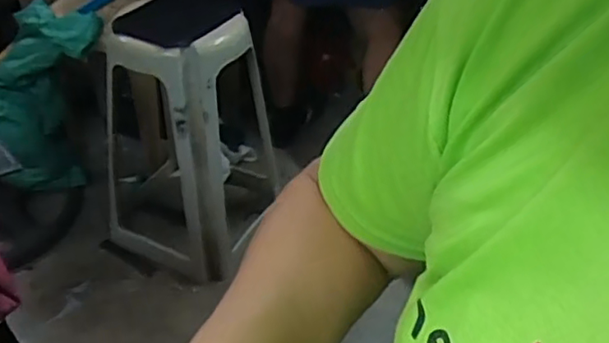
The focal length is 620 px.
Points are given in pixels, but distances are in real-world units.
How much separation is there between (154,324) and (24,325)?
12.15 inches

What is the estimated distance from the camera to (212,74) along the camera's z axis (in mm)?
1136

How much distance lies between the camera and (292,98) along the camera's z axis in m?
1.684

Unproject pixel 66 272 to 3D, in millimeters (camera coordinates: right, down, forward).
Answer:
(-562, 238, 1437)

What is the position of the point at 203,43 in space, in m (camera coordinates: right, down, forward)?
(-0.185, -0.234, 1.117)

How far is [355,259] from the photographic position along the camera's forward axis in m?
0.385

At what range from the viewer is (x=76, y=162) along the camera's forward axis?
1627mm

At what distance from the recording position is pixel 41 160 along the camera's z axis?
1.536 metres

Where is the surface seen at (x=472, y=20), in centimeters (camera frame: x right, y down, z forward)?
(6.4, -5.8, 24.2)

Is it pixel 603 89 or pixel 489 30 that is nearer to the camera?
pixel 603 89

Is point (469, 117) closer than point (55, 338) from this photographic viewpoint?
Yes

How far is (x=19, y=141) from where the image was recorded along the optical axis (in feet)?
4.803

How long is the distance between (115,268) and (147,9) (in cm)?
59.7

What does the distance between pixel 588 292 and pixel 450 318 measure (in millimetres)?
57

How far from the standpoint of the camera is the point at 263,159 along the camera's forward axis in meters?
1.747

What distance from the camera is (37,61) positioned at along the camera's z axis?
4.467 ft

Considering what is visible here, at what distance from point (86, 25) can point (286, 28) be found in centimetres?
47.9

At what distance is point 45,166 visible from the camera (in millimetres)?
1555

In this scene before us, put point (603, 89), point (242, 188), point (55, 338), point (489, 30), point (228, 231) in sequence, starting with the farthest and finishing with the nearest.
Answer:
point (242, 188), point (228, 231), point (55, 338), point (489, 30), point (603, 89)

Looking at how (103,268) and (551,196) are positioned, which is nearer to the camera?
(551,196)

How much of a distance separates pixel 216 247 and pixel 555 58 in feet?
4.061

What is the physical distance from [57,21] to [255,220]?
642 mm

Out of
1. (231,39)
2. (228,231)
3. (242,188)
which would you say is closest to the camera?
(231,39)
